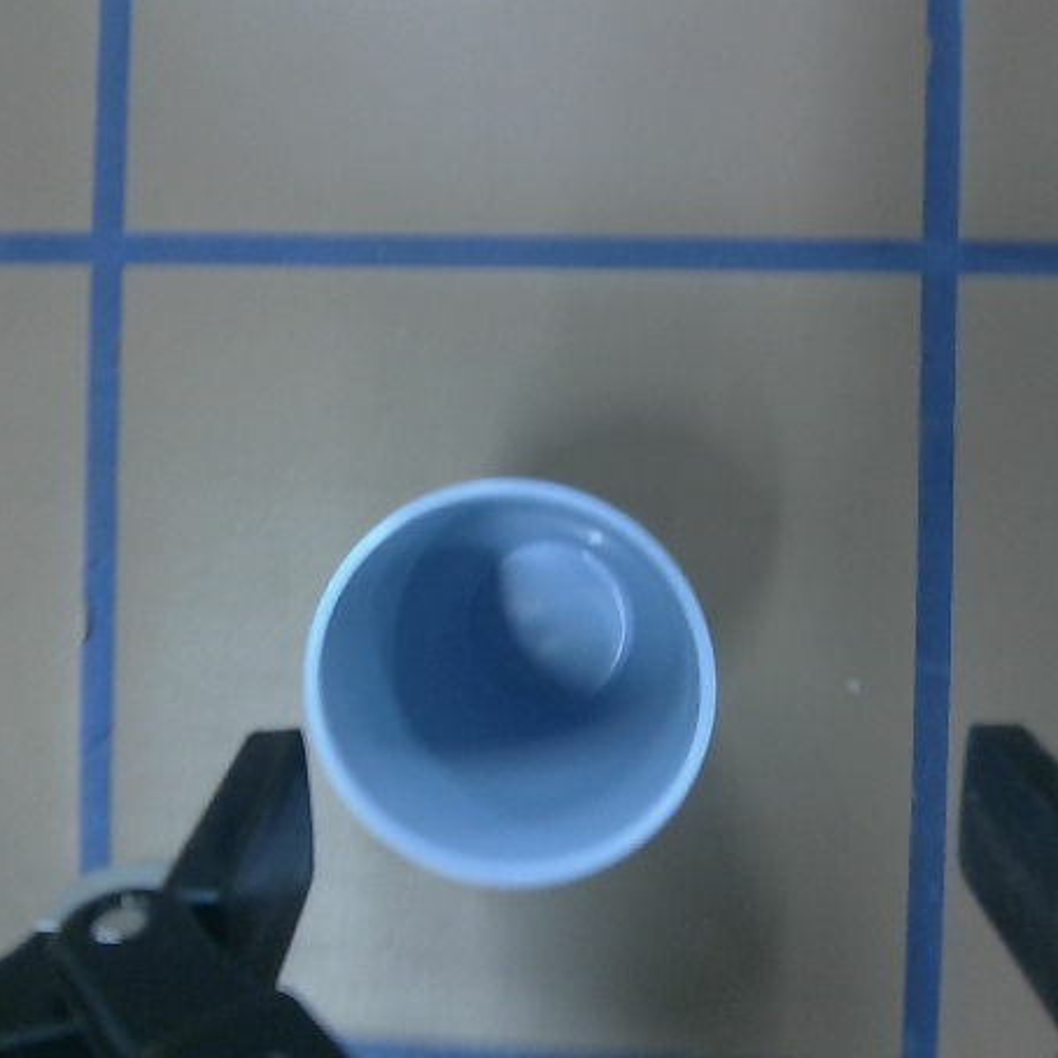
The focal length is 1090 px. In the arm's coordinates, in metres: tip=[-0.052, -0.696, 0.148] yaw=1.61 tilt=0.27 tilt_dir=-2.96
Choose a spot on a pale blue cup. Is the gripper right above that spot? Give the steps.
Pale blue cup: pixel (513, 674)
Where the gripper would land: (630, 667)
Offset right in the image: about -0.033 m
Offset up in the image: about -0.003 m
Image right, in the arm's axes = (cos(yaw), sin(yaw)) = (cos(1.61), sin(1.61)) = (-0.039, 0.999)
Image up, in the arm's axes = (-sin(yaw), cos(yaw)) = (-0.999, -0.039)
Move = offset right * image right + offset up * image up = -0.033 * (-0.039, 0.999) + (-0.003) * (-0.999, -0.039) = (0.004, -0.033) m
Goal = tip + move = (-0.052, -0.696) + (0.004, -0.033) = (-0.048, -0.729) m
Length of the move = sqrt(0.004^2 + (-0.033)^2) = 0.033 m
Lined up (within 0.02 m)? 0.033 >= 0.02, so no
